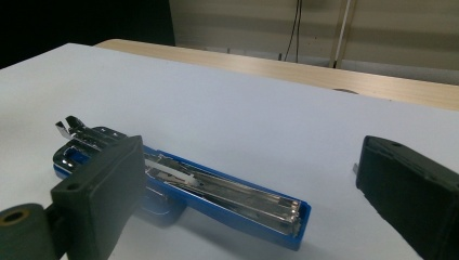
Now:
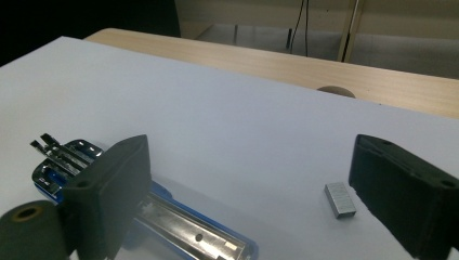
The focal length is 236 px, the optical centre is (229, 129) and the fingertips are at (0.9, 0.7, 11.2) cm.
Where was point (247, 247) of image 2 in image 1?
[300, 206]
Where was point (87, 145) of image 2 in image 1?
[110, 131]
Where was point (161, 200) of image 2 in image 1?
[202, 171]
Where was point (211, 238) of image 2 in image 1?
[262, 200]
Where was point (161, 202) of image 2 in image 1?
[202, 172]
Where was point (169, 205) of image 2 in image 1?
[211, 174]
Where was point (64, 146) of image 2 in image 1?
[90, 128]
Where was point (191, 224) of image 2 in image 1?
[237, 190]
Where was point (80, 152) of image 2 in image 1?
[105, 135]
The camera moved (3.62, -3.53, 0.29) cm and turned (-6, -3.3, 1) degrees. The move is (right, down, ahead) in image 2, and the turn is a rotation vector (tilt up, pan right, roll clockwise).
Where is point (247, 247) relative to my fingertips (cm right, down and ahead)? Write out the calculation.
Match in image 1: (300, 206)
Lens distortion: small
With the camera's turn undone = (300, 206) rotated by (6, 3.3, -1) degrees = (314, 179)
Disparity in y = 179 - 247 = -68 px
Pixels from centre = 179 - 129 = 50 px
Depth = (focal length * move down - pixels from centre * move ahead) / disparity = (236 * (-3.53) - 50 * 0.29) / (-68) = (-833.08 - 14.5) / (-68) = -847.58 / (-68) = 12.5 cm
Right of the camera = (x - centre x) * depth / focal length = (247 - 229) * 12.5 / 236 = 1.0 cm
Down from the camera = (y - centre y) * depth / focal length = (247 - 129) * 12.5 / 236 = 6.2 cm
Offset = (right, down, depth) - fingertips = (1.0, 6.2, 12.5) - (0.9, 0.7, 11.2) = (0.1, 5.5, 1.3) cm
Between the fingers? no
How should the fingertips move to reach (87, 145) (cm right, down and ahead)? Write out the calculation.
Match in image 1: (110, 131)
Lens distortion: small
With the camera's turn undone = (110, 131) rotated by (6, 3.3, -1) degrees = (126, 108)
Disparity in x = 126 - 87 = 39 px
Pixels from centre = 126 - 229 = -103 px
Depth = (focal length * move right - pixels from centre * move ahead) / disparity = (236 * 3.62 - (-103) * 0.29) / 39 = (854.32 - (-29.87)) / 39 = 884.19 / 39 = 22.7 cm
Right of the camera ≈ -13.8 cm
Down from the camera ≈ 1.6 cm
Offset = (right, down, depth) - fingertips = (-13.8, 1.6, 22.7) - (0.9, 0.7, 11.2) = (-14.7, 0.9, 11.5) cm
Between the fingers? no
